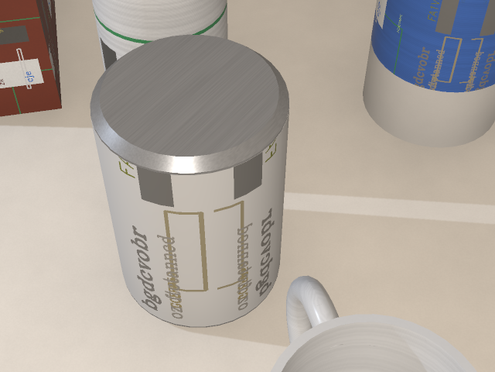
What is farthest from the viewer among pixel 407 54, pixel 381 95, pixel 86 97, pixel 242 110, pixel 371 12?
pixel 371 12

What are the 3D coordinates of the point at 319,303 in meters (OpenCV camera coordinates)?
(0.025, 0.040, 0.268)

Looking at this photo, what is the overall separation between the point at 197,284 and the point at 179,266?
0.54 inches

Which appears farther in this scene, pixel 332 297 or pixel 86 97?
pixel 86 97

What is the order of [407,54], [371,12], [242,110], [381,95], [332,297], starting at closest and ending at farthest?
[242,110] < [332,297] < [407,54] < [381,95] < [371,12]

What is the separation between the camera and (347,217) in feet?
1.28

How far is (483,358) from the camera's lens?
0.34 m

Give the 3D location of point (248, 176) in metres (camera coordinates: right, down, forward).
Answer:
(0.000, -0.003, 0.278)

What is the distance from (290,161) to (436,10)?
109 millimetres

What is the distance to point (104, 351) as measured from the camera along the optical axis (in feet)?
1.12

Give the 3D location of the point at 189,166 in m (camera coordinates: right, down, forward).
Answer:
(-0.020, -0.007, 0.267)

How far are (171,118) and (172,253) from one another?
2.21 inches

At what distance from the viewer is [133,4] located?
0.32 meters

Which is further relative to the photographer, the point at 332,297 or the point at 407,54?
the point at 407,54

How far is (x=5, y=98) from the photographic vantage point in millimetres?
426

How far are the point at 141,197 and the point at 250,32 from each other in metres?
0.23

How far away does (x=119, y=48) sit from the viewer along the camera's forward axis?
342mm

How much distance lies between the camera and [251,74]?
0.965 ft

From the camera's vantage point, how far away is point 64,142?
1.388ft

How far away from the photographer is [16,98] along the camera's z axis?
0.43 m

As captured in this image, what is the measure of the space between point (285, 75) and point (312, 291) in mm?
212

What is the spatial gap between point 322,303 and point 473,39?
167 millimetres
